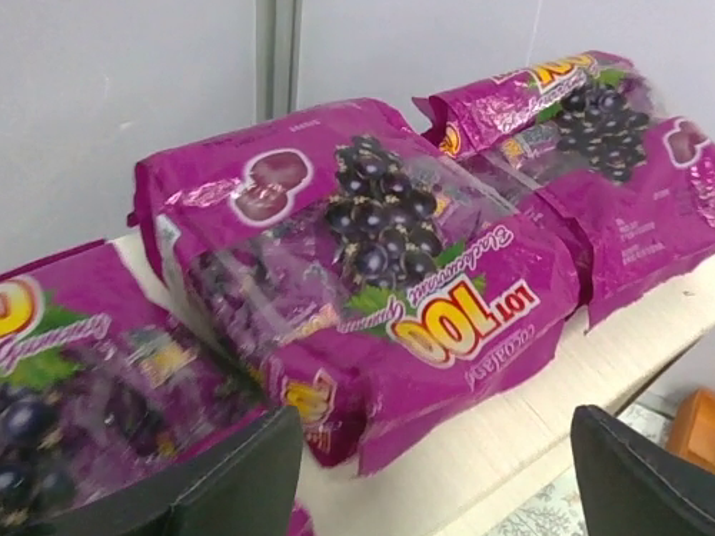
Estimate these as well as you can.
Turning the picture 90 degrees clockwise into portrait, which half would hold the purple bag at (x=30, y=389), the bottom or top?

Top

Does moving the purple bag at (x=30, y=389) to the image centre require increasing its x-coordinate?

Yes

